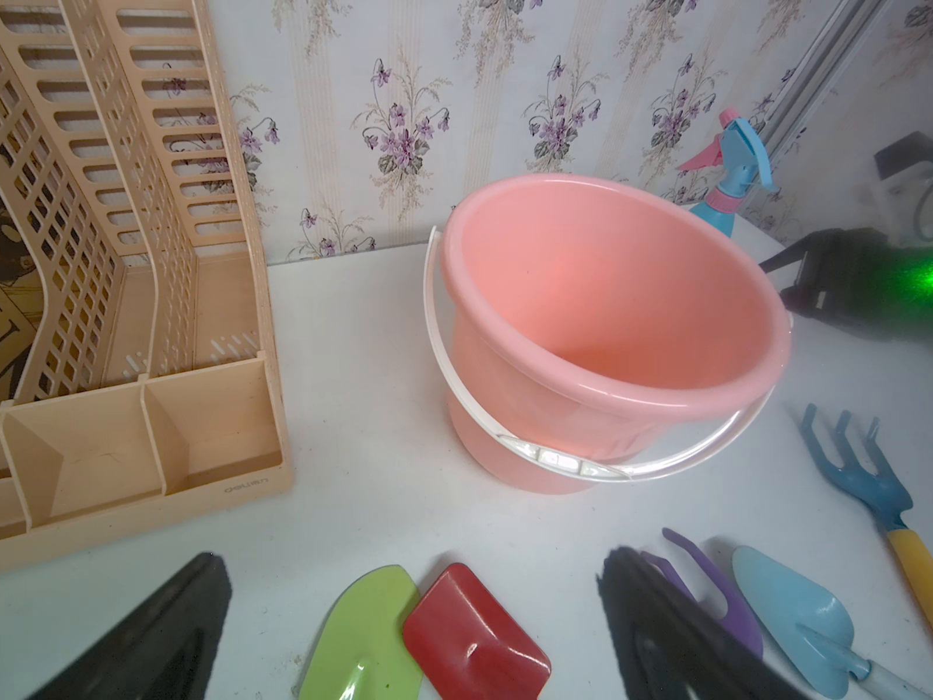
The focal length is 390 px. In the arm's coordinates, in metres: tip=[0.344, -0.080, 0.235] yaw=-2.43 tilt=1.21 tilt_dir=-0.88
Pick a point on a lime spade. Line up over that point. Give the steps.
Lime spade: pixel (367, 630)
Where the gripper would land: (392, 669)
Gap right in the image ~ -0.017 m
Gap up in the image ~ 0.020 m
Image right, in the arm's axes = (cos(yaw), sin(yaw)) = (cos(-2.43), sin(-2.43)) = (-0.757, -0.653)
Image up, in the arm's axes = (-sin(yaw), cos(yaw)) = (0.653, -0.757)
Move = gap right * image right + gap up * image up = -0.017 * (-0.757, -0.653) + 0.020 * (0.653, -0.757) = (0.026, -0.004) m
New position = tip + move = (0.344, -0.080) + (0.026, -0.004) = (0.370, -0.084) m
Distance to move = sqrt(0.026**2 + (-0.004)**2) = 0.026 m
Lined up before moving (within 0.02 m)? 0.026 >= 0.02, so no
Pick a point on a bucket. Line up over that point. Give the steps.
Bucket: pixel (610, 290)
Where the gripper would land: (392, 669)
Gap right in the image ~ 0.184 m
Gap up in the image ~ 0.248 m
Image right, in the arm's axes = (cos(yaw), sin(yaw)) = (cos(-2.43), sin(-2.43)) = (-0.757, -0.653)
Image up, in the arm's axes = (-sin(yaw), cos(yaw)) = (0.653, -0.757)
Move = gap right * image right + gap up * image up = 0.184 * (-0.757, -0.653) + 0.248 * (0.653, -0.757) = (0.023, -0.308) m
New position = tip + move = (0.344, -0.080) + (0.023, -0.308) = (0.367, -0.388) m
Distance to move = sqrt(0.023**2 + (-0.308)**2) = 0.309 m
Lined up before moving (within 0.02 m)? 0.309 >= 0.02, so no
